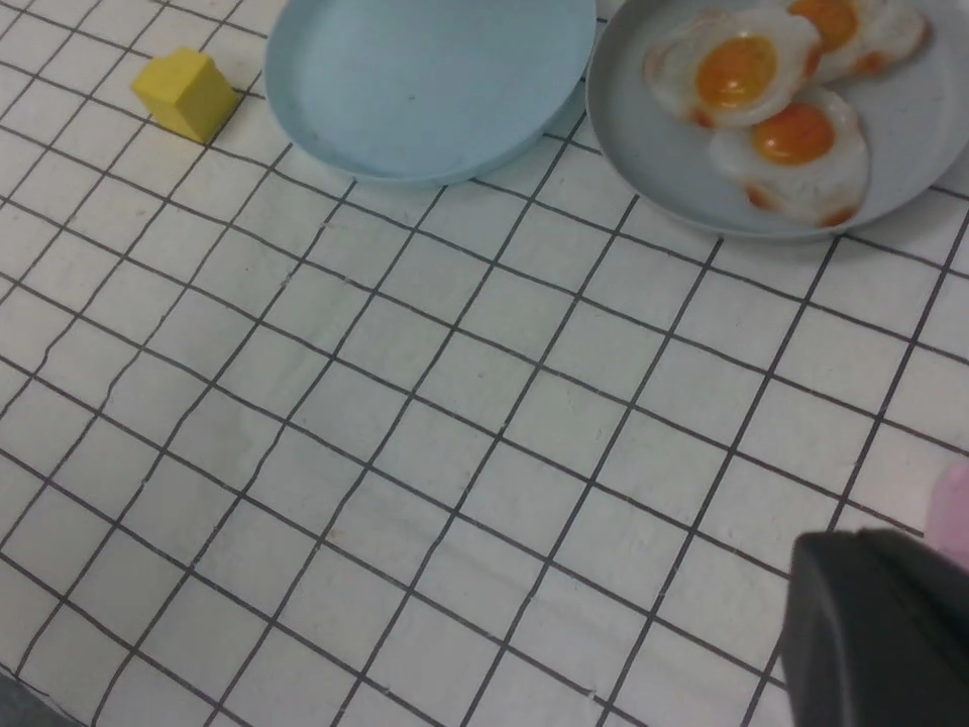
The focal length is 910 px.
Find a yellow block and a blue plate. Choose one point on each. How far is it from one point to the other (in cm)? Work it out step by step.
Yellow block: pixel (184, 92), depth ≈ 50.2 cm
Blue plate: pixel (417, 84), depth ≈ 51.6 cm
Difference in the image plane ≈ 12.7 cm
Depth difference = 51.6 - 50.2 = 1.4 cm
Total distance = √(difference in the image plane² + depth difference²) = √(12.7² + 1.4²) = 12.8 cm
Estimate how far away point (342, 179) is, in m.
0.501
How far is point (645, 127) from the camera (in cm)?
47.4
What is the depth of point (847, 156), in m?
0.441
